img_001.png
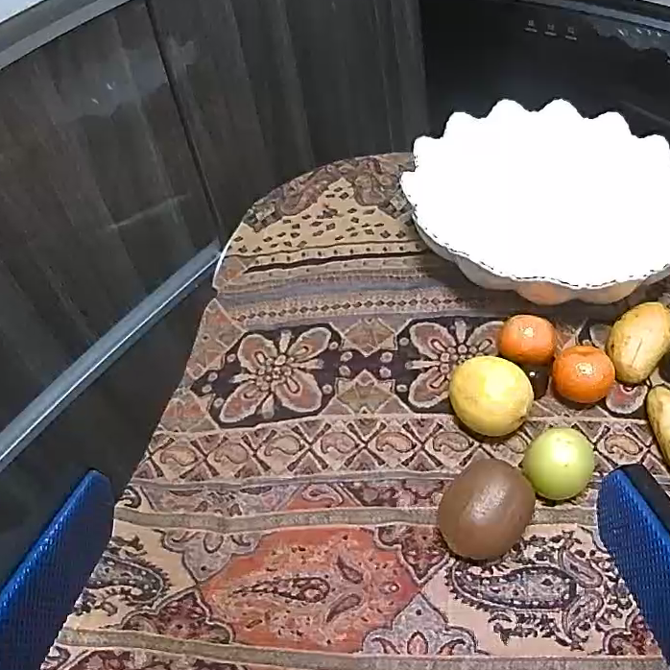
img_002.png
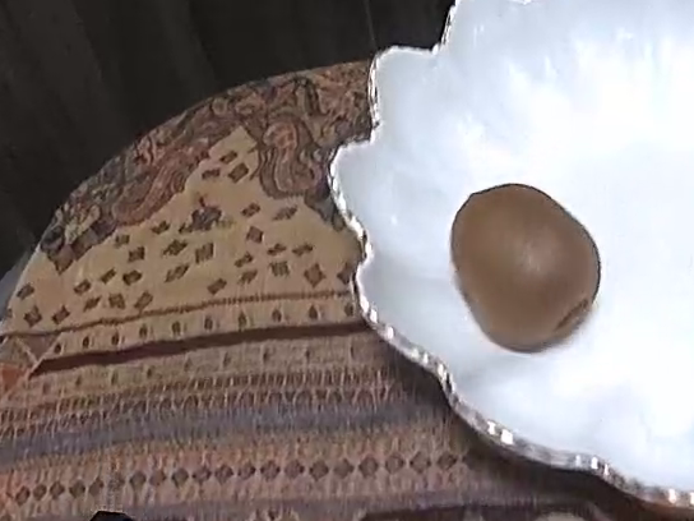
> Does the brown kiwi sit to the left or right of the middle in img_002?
right
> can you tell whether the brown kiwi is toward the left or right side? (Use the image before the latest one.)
right
